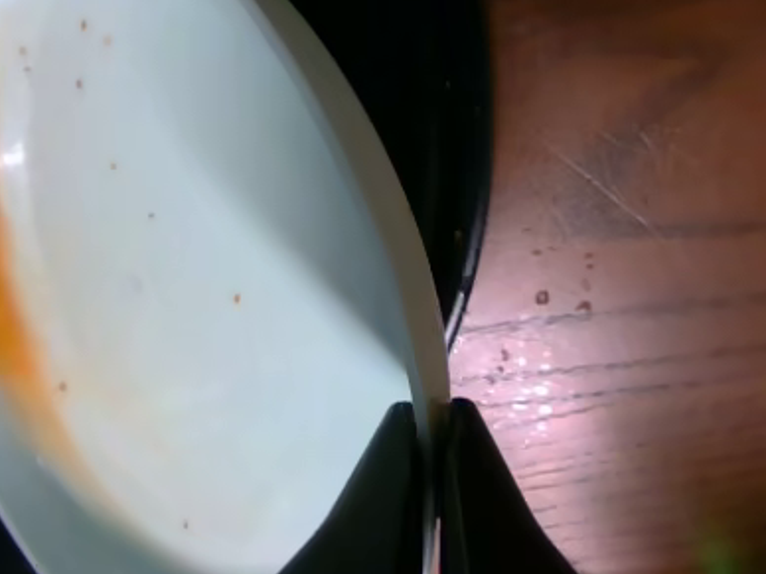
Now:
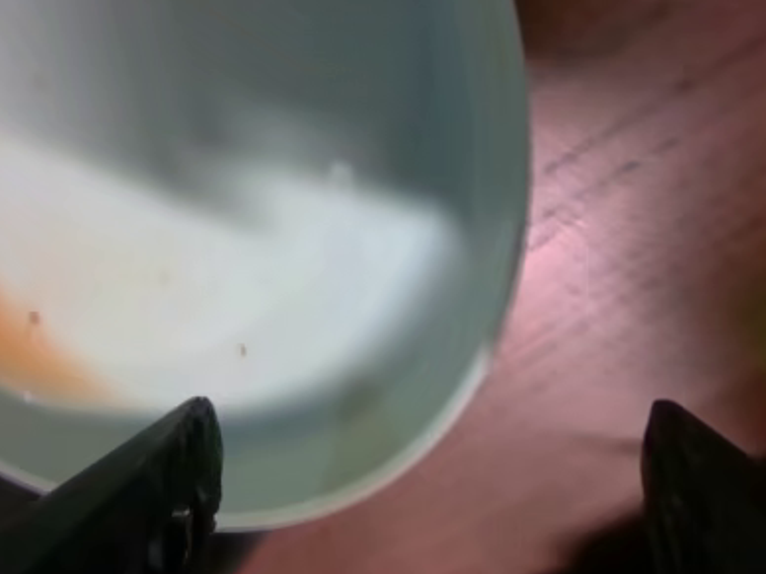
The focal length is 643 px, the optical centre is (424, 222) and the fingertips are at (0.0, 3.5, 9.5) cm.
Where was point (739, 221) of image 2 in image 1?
[719, 452]
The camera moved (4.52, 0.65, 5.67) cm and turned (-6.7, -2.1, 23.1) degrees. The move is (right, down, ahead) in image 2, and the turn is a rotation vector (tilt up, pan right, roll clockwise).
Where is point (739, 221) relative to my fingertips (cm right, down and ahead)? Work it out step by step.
Match in image 1: (719, 452)
Lens distortion: small
Without the rotation = (719, 452) rotated by (6.7, 2.1, -23.1) degrees = (792, 239)
Shift in x = 792 - 739 = 53 px
Pixels from centre = 792 - 424 = 368 px
Depth = (focal length * move right - pixels from centre * move ahead) / shift = (643 * 4.52 - 368 * 5.67) / 53 = (2906.36 - 2086.56) / 53 = 819.8 / 53 = 15.5 cm
Right of the camera = (x - centre x) * depth / focal length = (739 - 424) * 15.5 / 643 = 7.6 cm
Down from the camera = (y - centre y) * depth / focal length = (221 - 222) * 15.5 / 643 = 0.0 cm
Offset = (right, down, depth) - fingertips = (7.6, 0.0, 15.5) - (0.0, 3.5, 9.5) = (7.6, -3.5, 6.0) cm
Would closing now pinch that exact spot? no
